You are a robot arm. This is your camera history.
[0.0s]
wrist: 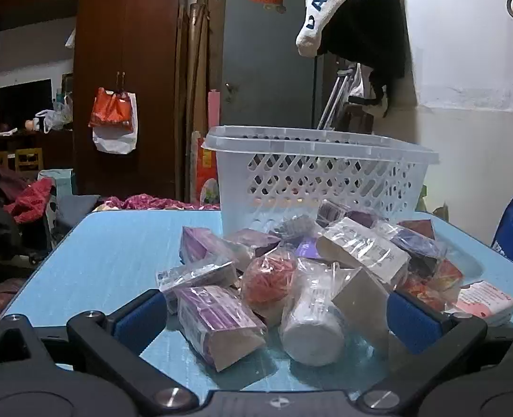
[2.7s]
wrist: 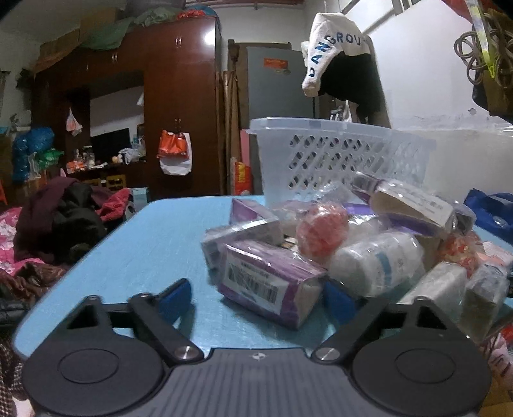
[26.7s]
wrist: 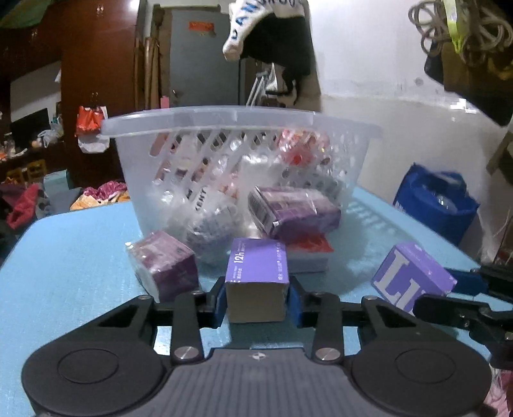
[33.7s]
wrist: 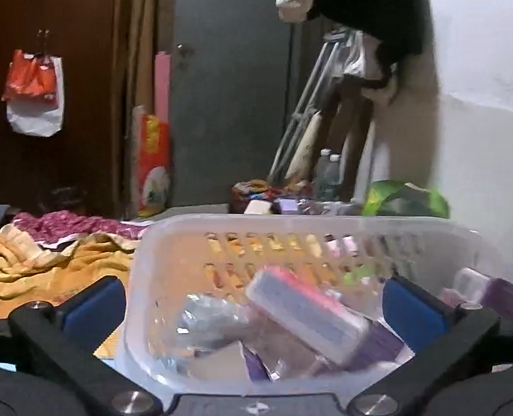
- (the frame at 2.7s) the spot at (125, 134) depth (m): 2.4
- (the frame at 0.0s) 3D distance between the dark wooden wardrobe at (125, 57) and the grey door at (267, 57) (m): 1.1
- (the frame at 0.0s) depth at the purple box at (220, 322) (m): 0.2
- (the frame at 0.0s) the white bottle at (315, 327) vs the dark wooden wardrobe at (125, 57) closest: white bottle
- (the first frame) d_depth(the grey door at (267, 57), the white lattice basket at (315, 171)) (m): 2.2
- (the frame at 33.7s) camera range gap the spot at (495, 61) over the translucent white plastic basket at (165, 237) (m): 0.6
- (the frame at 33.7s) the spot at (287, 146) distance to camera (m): 1.9
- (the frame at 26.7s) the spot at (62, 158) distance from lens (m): 1.7
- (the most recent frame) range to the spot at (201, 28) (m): 2.3
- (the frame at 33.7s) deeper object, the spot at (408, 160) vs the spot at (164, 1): spot at (164, 1)
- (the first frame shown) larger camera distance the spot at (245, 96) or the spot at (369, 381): spot at (245, 96)
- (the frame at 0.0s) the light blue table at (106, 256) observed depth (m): 0.4
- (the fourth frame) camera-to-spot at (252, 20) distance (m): 2.4
